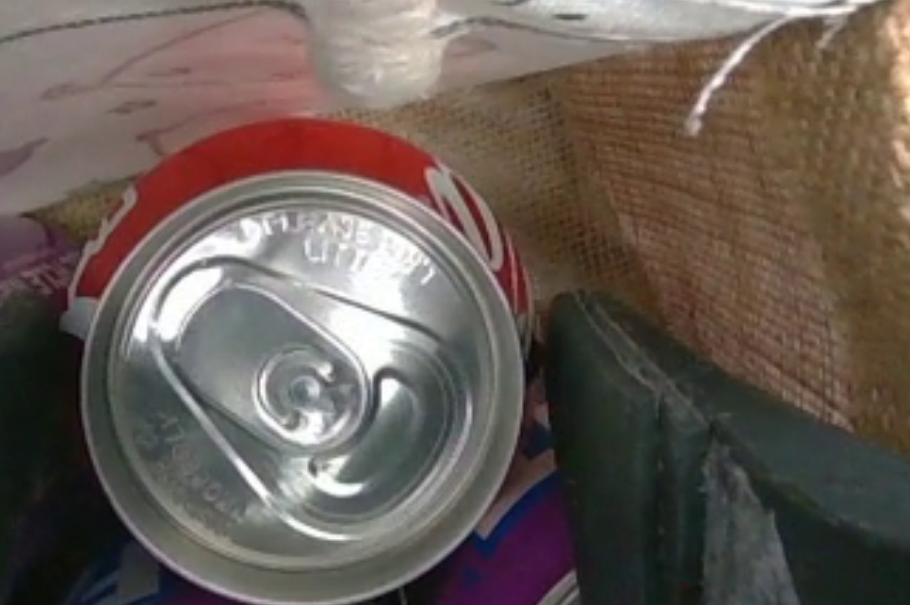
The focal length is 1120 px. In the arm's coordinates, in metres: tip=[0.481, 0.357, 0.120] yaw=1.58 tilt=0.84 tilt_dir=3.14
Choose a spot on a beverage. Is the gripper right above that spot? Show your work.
Beverage: pixel (300, 309)
Spot straight below the gripper: (303, 311)
Error right in the image ≈ 0.000 m
Error up in the image ≈ 0.004 m
Image right, in the arm's axes = (cos(yaw), sin(yaw)) = (cos(1.58), sin(1.58)) = (-0.009, 1.000)
Image up, in the arm's axes = (-sin(yaw), cos(yaw)) = (-1.000, -0.009)
Move = error right · image right + error up · image up = 0.000 · (-0.009, 1.000) + 0.004 · (-1.000, -0.009) = (-0.004, 0.000) m
Goal = tip + move = (0.481, 0.357) + (-0.004, 0.000) = (0.477, 0.357) m
Length of the move = √((-0.004)² + 0.000²) = 0.004 m
Lined up (within 0.02 m)? 0.004 < 0.02, so yes
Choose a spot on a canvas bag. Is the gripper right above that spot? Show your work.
Canvas bag: pixel (696, 134)
Spot straight below the gripper: (303, 311)
Error right in the image ≈ 0.053 m
Error up in the image ≈ 0.025 m
Image right, in the arm's axes = (cos(yaw), sin(yaw)) = (cos(1.58), sin(1.58)) = (-0.009, 1.000)
Image up, in the arm's axes = (-sin(yaw), cos(yaw)) = (-1.000, -0.009)
Move = error right · image right + error up · image up = 0.053 · (-0.009, 1.000) + 0.025 · (-1.000, -0.009) = (-0.025, 0.053) m
Goal = tip + move = (0.481, 0.357) + (-0.025, 0.053) = (0.456, 0.410) m
Length of the move = √((-0.025)² + 0.053²) = 0.059 m
Lined up (within 0.02 m)? 0.059 ≥ 0.02, so no
